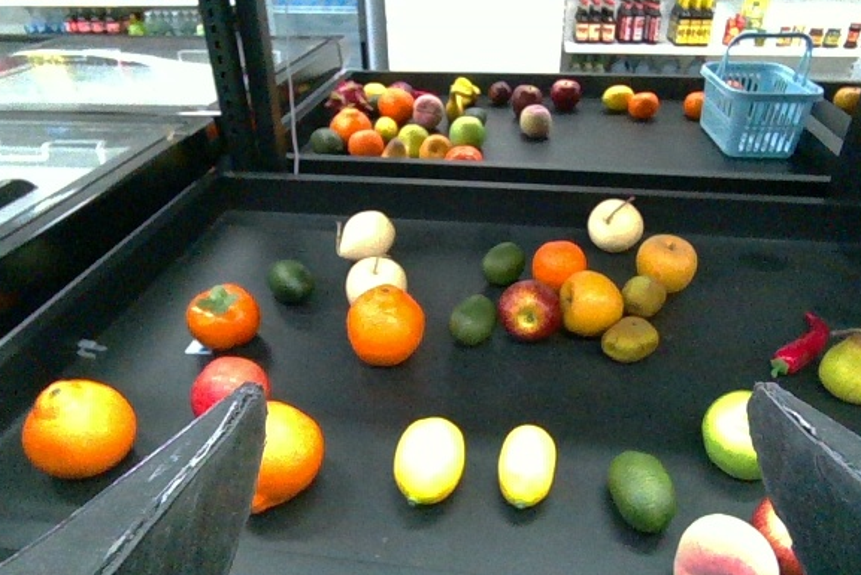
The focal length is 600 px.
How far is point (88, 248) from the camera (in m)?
0.821
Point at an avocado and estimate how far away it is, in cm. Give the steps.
Pixel: (640, 490)
Endpoints: (642, 451), (642, 532)
Span in the image = 532 - 451 = 81 px
Actual span ≈ 7.0 cm
Distance from the camera = focal length * actual span / span in the image = 600 * 7.0 / 81 = 51.9 cm
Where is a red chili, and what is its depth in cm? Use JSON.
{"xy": [800, 345], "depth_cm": 72.2}
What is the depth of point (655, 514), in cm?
51.3
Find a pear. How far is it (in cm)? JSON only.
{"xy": [857, 368], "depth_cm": 64.6}
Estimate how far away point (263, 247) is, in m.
0.988
